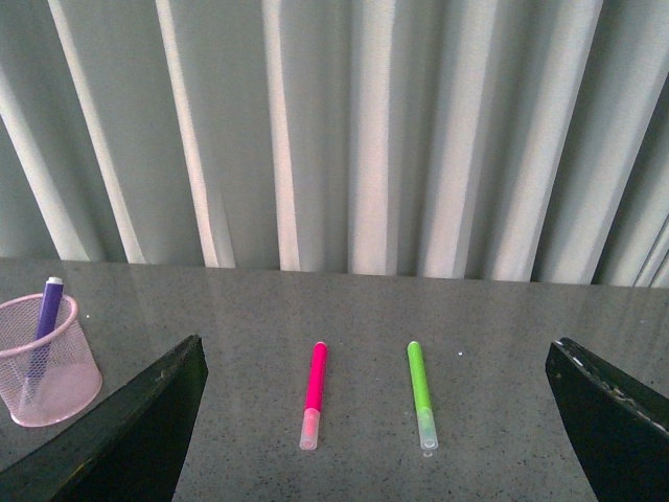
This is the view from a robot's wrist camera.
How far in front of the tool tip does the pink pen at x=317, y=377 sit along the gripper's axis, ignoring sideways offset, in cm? 24.2
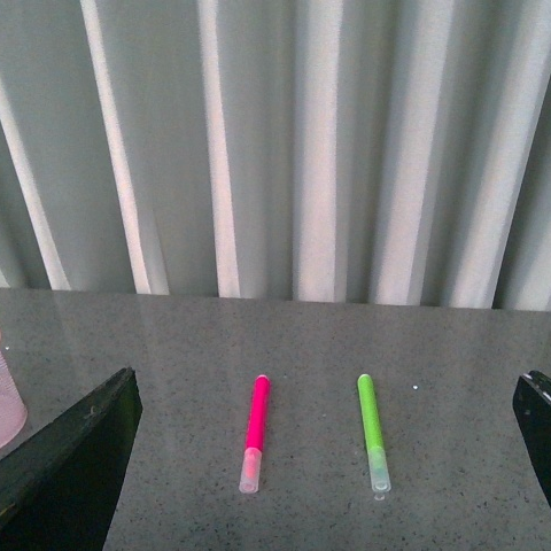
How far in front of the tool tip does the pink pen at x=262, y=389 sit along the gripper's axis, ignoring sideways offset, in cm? 27.9
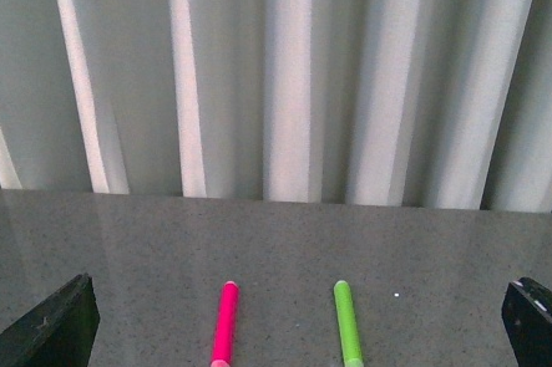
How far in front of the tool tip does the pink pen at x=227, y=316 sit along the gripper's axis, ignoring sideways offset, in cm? 25.1
